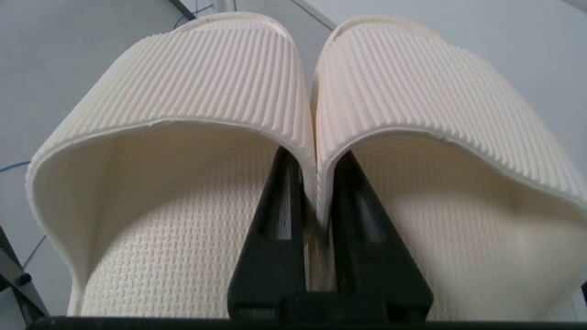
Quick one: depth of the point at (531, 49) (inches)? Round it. around 17 inches
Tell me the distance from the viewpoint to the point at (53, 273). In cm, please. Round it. around 102 centimeters
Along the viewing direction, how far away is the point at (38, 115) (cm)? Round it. around 132 centimeters
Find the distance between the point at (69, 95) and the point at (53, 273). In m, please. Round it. around 0.83 meters
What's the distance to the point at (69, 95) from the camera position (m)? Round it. around 1.40 meters
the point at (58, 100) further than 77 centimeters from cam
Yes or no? yes
